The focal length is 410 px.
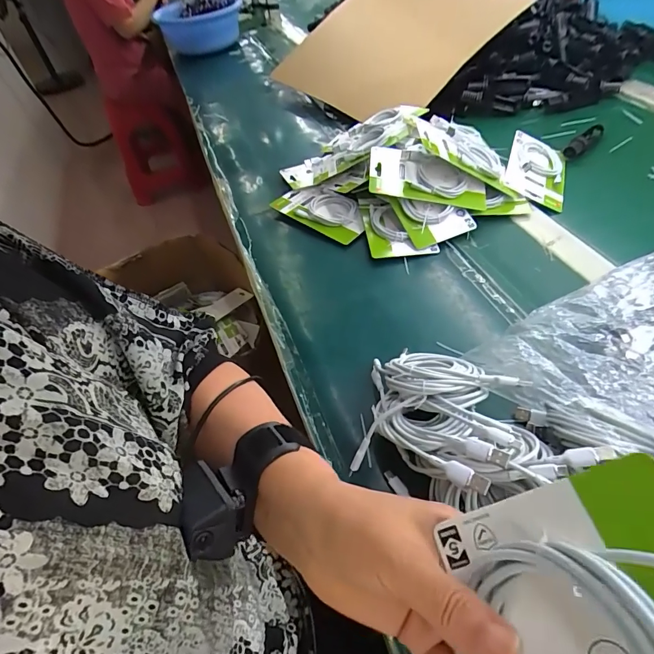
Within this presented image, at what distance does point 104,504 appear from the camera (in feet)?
0.663

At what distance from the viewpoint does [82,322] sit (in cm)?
25.0

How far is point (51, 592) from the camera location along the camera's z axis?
183 mm

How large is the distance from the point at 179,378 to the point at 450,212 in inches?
18.47

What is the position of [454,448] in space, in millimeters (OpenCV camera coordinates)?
(102, 97, 328)

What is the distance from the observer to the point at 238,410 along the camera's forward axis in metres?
0.313

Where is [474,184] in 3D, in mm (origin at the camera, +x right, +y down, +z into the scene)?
(221, -213, 616)

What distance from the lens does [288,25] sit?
2.069 m

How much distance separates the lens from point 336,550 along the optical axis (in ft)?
0.669

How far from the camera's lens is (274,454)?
0.845 feet

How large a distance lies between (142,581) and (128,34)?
7.427 feet

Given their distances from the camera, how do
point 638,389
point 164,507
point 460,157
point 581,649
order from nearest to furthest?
point 581,649 < point 164,507 < point 638,389 < point 460,157

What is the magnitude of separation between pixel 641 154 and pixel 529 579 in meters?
0.797

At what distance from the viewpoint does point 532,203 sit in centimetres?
63.9

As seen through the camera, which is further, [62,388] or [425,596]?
[62,388]

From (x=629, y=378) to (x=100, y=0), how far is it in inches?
90.08

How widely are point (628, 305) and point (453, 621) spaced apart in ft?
1.130

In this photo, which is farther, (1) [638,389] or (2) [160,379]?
(1) [638,389]

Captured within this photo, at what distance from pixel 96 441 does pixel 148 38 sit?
235.9 cm

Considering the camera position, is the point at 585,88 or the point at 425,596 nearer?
the point at 425,596

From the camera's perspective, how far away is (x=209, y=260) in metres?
1.133

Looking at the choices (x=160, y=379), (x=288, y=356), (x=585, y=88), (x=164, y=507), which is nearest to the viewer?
(x=164, y=507)

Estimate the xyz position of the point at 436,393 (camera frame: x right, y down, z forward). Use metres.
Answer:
(0.100, 0.061, 0.375)
